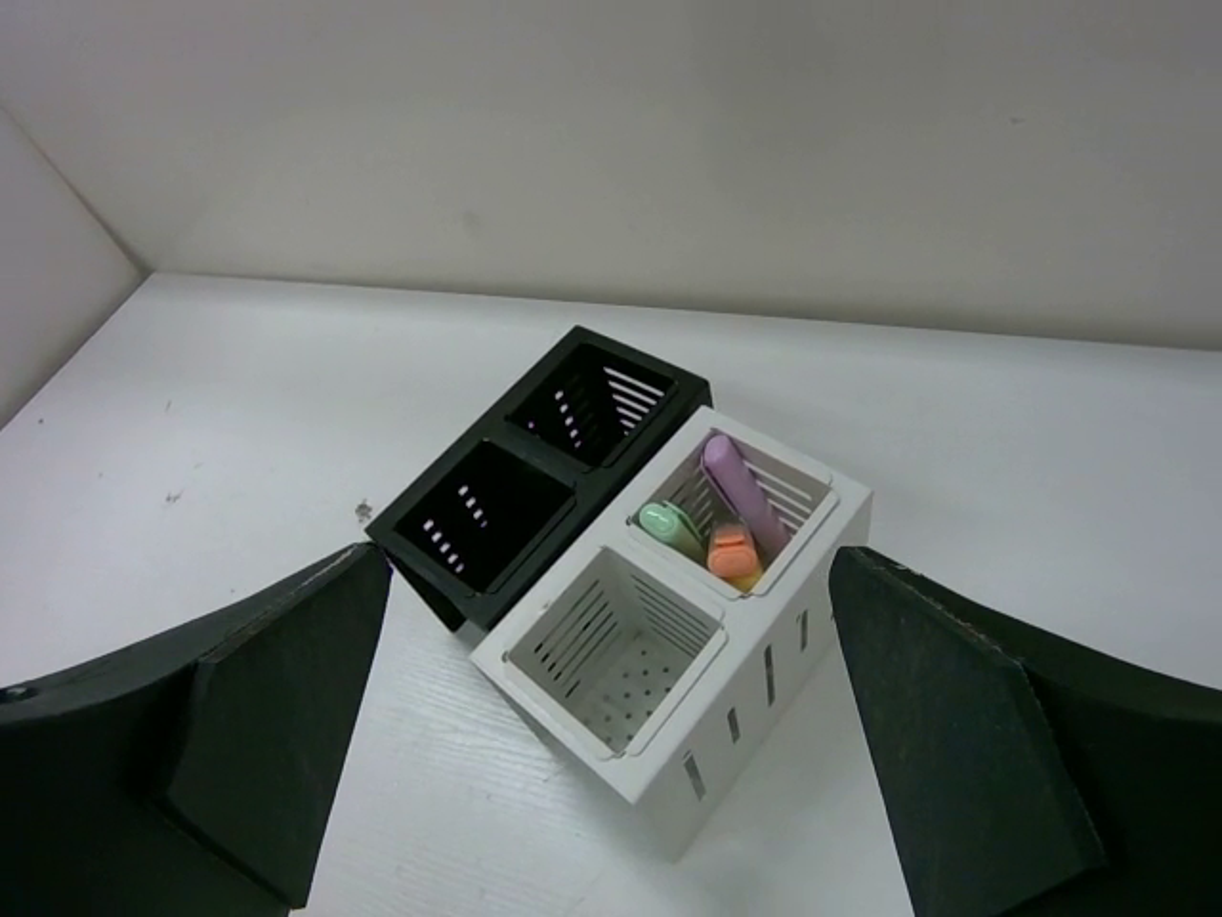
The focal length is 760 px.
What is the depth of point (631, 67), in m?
0.508
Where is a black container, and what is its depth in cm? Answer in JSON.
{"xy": [506, 497], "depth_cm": 47.7}
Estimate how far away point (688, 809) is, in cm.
36.6
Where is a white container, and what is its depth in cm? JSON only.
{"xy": [659, 669], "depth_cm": 44.1}
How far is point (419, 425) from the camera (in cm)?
64.7
